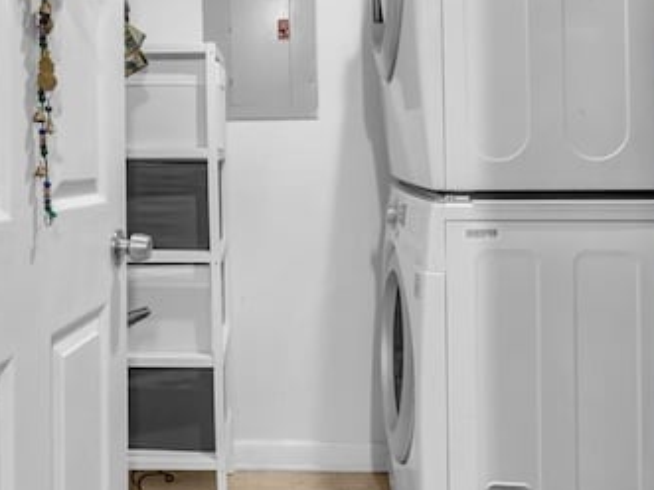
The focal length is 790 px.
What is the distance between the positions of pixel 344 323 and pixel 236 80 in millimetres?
912

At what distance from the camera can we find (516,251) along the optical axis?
1683 millimetres

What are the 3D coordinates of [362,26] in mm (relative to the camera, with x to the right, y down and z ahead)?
(119, -740, 2637)

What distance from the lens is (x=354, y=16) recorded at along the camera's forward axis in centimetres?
263

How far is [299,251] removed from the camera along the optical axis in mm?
2708

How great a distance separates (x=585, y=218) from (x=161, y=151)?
1.11m

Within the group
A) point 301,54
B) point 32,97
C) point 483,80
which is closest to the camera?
point 32,97

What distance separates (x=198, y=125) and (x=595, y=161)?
1.05 m

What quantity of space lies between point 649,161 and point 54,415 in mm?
1265

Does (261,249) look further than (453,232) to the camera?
Yes

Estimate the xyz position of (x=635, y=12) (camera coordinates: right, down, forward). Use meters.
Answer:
(0.62, -0.48, 1.65)

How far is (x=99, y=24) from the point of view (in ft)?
4.04

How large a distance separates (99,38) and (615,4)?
1.05 metres

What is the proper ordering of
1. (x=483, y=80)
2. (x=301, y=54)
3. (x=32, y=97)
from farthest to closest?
(x=301, y=54) → (x=483, y=80) → (x=32, y=97)

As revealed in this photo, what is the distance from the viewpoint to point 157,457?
7.44ft

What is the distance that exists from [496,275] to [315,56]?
125cm

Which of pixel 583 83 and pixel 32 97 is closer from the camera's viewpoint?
pixel 32 97

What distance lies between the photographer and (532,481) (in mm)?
1716

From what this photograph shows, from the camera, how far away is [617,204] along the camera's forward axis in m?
1.69

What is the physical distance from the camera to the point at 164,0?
2620 millimetres

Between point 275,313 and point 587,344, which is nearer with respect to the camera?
point 587,344

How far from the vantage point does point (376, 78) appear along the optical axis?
8.66 feet

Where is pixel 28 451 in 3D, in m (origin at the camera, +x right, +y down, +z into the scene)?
(-0.38, 0.26, 0.99)
